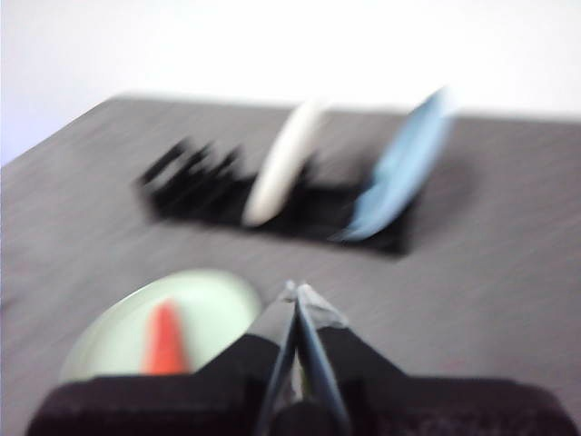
### What is the depth value of the carrot located at (x=165, y=340) (mm)?
440 millimetres

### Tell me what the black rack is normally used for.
It is normally used for holding dishes upright so they can drain and dry.

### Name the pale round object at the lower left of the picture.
It is a pale green plate or shallow dish with a red-orange object on it.

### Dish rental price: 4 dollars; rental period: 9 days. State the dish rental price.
4 dollars

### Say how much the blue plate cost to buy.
Can't tell from the photo.

